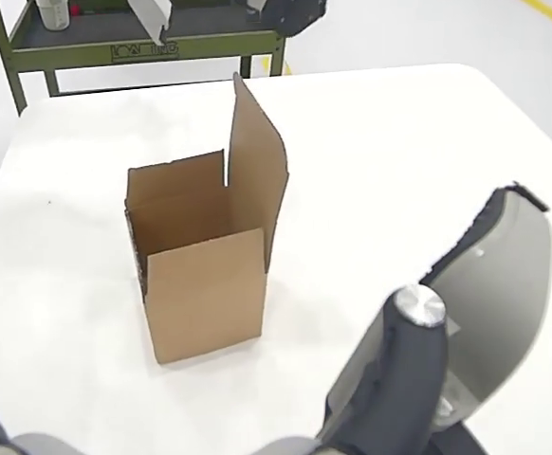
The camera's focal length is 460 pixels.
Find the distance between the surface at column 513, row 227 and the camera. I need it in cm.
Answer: 9.2
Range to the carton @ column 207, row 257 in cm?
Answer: 26.2
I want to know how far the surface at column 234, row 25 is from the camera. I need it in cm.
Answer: 103.7
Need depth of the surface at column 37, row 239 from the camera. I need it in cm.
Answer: 38.9
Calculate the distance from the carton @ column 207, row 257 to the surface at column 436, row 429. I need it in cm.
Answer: 18.7
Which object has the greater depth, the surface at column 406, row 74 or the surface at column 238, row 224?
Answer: surface at column 406, row 74
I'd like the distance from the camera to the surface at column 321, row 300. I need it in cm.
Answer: 37.6
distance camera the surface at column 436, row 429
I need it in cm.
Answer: 9.0
